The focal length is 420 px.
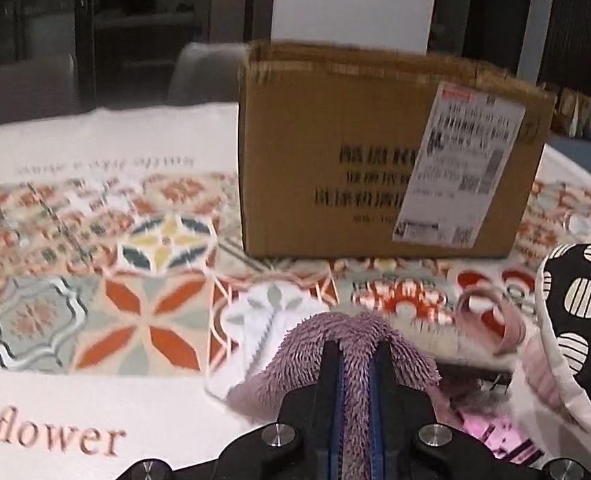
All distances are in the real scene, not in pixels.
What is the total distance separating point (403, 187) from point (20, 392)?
0.971ft

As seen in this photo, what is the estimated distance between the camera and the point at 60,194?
1.397 ft

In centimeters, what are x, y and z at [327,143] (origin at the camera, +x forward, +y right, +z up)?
(27.9, 2.1, 6.5)

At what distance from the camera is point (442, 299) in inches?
11.74

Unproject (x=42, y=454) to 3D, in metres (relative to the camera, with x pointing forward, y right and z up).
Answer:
(0.176, -0.141, -0.112)

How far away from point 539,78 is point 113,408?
2807mm

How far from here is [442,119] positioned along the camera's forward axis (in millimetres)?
270

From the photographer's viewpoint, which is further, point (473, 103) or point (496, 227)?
point (496, 227)

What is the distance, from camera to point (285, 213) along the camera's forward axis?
1.011 ft

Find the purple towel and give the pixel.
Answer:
[361, 343]

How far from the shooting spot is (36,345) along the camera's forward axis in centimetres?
24.3

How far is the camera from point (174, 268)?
1.056ft

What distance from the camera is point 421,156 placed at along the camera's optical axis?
0.285m

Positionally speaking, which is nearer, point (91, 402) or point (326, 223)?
point (91, 402)

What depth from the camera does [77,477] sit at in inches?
6.69

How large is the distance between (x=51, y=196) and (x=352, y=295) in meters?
0.352

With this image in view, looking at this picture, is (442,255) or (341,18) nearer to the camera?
(442,255)

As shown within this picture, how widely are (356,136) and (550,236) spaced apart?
257 millimetres
